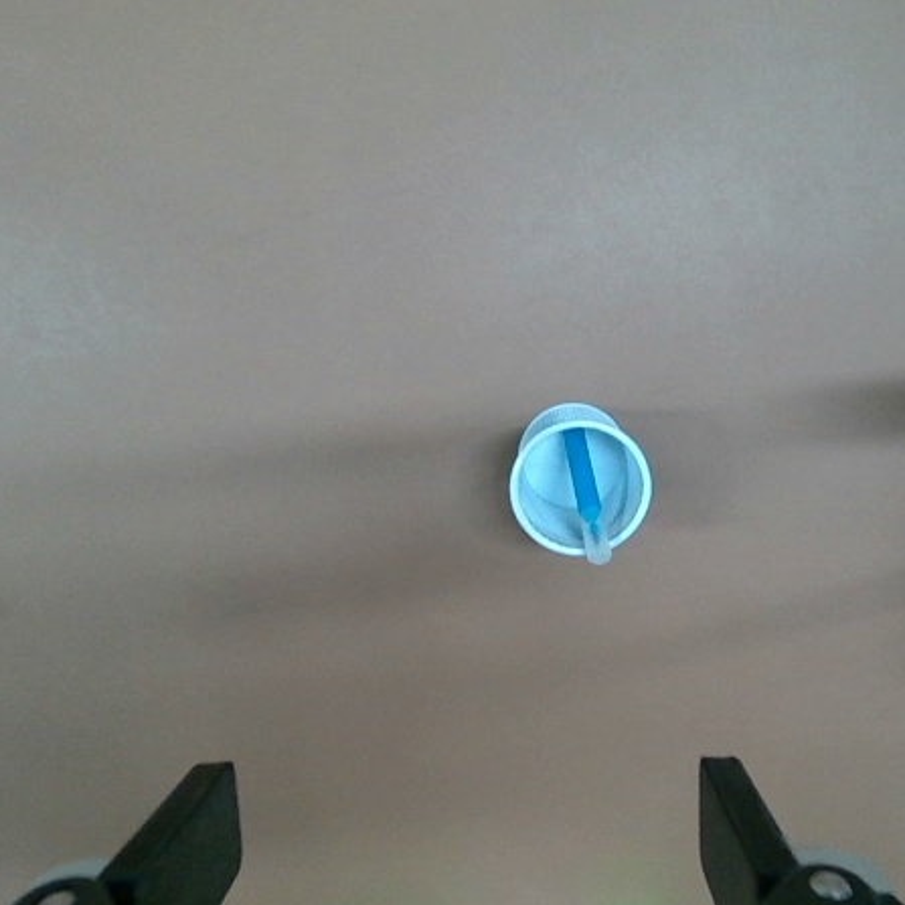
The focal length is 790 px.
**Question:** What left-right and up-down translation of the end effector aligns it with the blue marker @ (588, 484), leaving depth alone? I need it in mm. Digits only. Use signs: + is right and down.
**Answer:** [62, -15]

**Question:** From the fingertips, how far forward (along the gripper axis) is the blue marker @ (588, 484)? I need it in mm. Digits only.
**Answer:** 403

